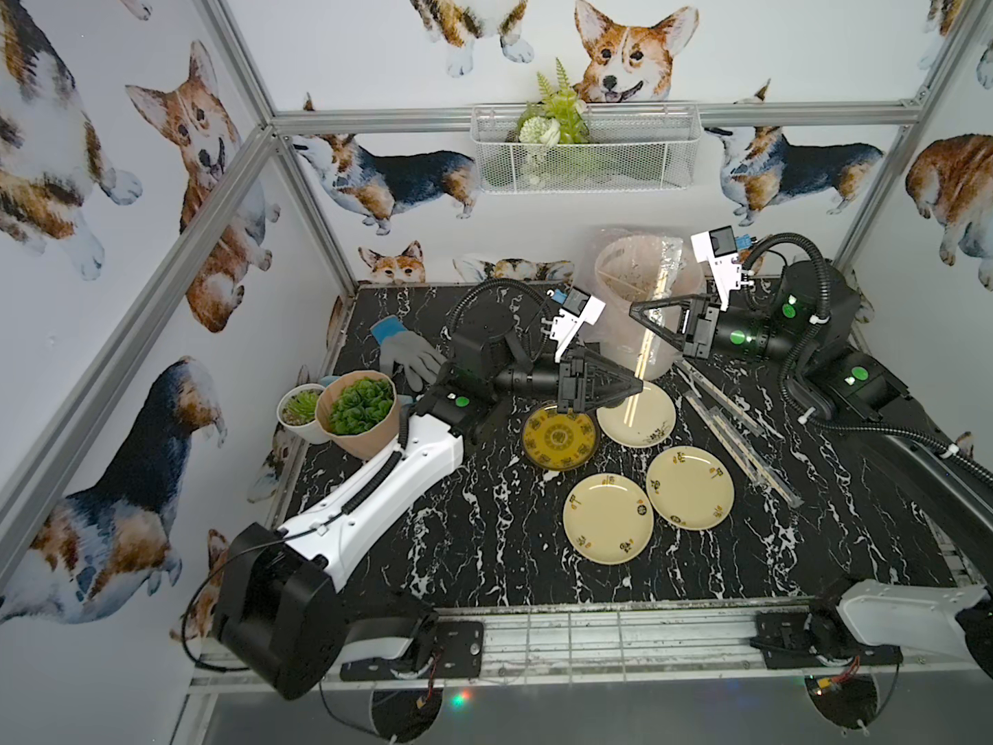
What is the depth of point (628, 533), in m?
0.86
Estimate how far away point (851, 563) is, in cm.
83.3
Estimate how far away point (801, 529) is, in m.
0.87
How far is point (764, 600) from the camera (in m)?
0.81
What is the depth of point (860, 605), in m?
0.62
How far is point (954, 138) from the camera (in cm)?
90.6
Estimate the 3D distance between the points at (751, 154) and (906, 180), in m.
0.32
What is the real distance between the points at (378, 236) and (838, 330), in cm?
99.7
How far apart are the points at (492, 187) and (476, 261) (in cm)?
35.1
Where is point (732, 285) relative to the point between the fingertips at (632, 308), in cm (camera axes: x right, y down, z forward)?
10.9, -2.4, -3.7
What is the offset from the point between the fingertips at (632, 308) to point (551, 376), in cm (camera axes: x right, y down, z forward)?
-9.7, 8.1, -0.4
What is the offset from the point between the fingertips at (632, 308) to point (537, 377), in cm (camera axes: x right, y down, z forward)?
-11.4, 8.3, -0.4
